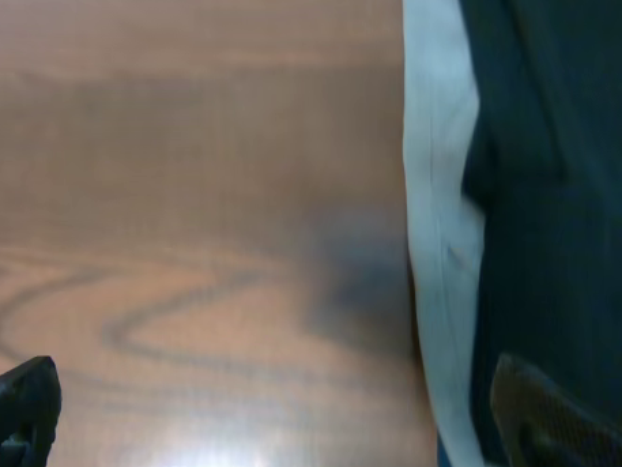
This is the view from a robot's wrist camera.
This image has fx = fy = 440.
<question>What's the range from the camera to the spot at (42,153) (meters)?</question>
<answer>0.351</answer>
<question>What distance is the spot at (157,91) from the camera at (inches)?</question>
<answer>14.5</answer>
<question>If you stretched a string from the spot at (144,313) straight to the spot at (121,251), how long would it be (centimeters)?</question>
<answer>5.3</answer>
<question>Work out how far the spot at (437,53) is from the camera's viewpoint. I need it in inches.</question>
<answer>14.3</answer>
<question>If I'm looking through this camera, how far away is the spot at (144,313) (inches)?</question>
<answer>11.8</answer>
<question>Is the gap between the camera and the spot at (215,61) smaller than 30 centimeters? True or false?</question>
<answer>False.</answer>
